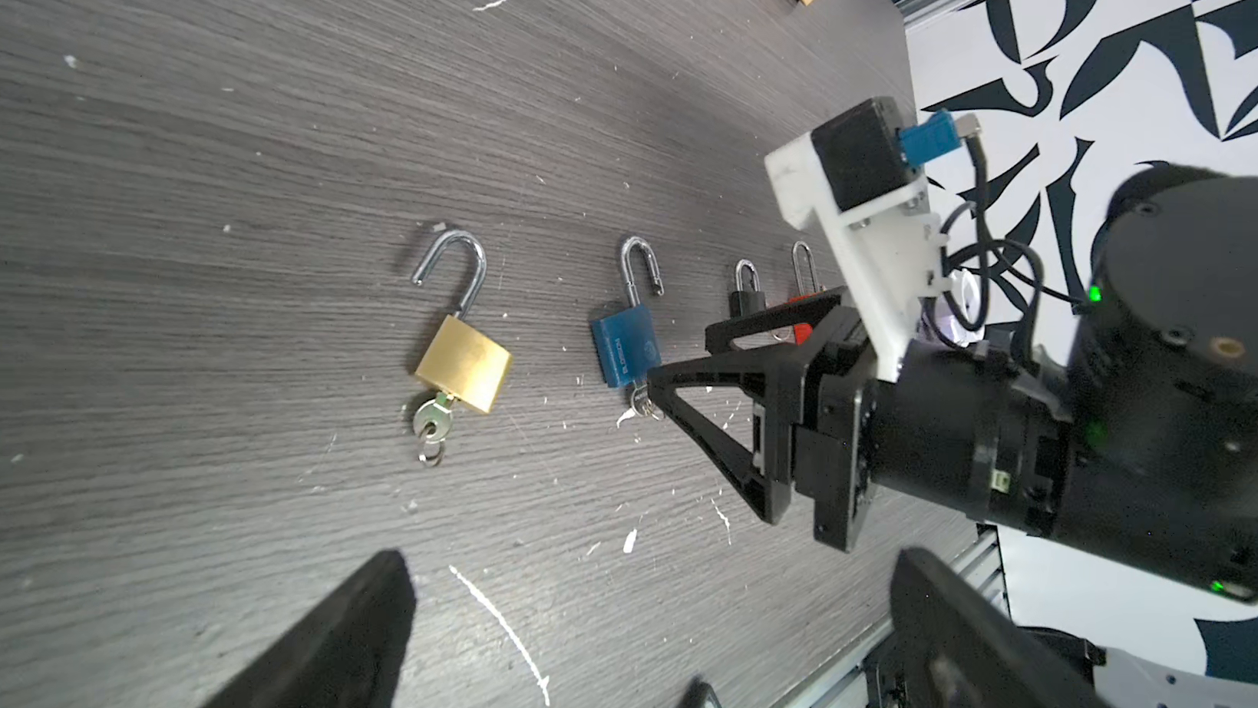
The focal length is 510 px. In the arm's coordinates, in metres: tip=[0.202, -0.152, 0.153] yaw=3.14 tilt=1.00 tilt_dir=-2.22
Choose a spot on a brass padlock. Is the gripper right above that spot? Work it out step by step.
Brass padlock: pixel (462, 368)
Spot straight below the gripper: (379, 515)
Error right in the image ≈ 0.023 m
Error up in the image ≈ 0.053 m
Image right, in the arm's axes = (cos(yaw), sin(yaw)) = (cos(3.14), sin(3.14)) = (-1.000, 0.002)
Image up, in the arm's axes = (-sin(yaw), cos(yaw)) = (-0.002, -1.000)
Move = error right × image right + error up × image up = 0.023 × (-1.000, 0.002) + 0.053 × (-0.002, -1.000) = (-0.023, -0.053) m
Goal = tip + move = (0.202, -0.152) + (-0.023, -0.053) = (0.179, -0.205) m
Distance to move = √((-0.023)² + (-0.053)²) = 0.058 m
Lined up (within 0.02 m)? 0.058 ≥ 0.02, so no
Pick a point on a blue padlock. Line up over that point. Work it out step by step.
Blue padlock: pixel (625, 339)
Spot straight below the gripper: (379, 515)
Error right in the image ≈ 0.110 m
Error up in the image ≈ 0.074 m
Image right, in the arm's axes = (cos(yaw), sin(yaw)) = (cos(3.14), sin(3.14)) = (-1.000, 0.002)
Image up, in the arm's axes = (-sin(yaw), cos(yaw)) = (-0.002, -1.000)
Move = error right × image right + error up × image up = 0.110 × (-1.000, 0.002) + 0.074 × (-0.002, -1.000) = (-0.110, -0.074) m
Goal = tip + move = (0.202, -0.152) + (-0.110, -0.074) = (0.092, -0.226) m
Distance to move = √((-0.110)² + (-0.074)²) = 0.133 m
Lined up already (within 0.02 m)? 0.133 ≥ 0.02, so no
